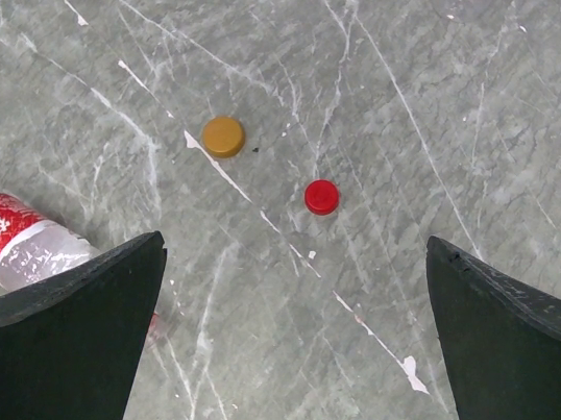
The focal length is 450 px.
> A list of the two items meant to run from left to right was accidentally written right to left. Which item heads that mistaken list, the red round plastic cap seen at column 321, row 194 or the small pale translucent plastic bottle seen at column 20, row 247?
The red round plastic cap
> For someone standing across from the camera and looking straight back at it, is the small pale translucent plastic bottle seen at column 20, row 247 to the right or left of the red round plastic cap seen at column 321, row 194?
Right
